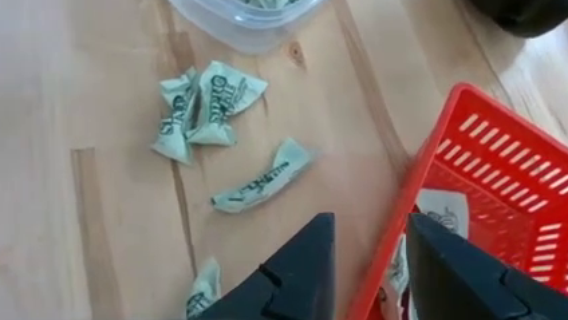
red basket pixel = <523, 213>
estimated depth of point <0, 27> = 24 cm
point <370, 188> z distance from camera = 25 cm
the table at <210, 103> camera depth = 23 cm
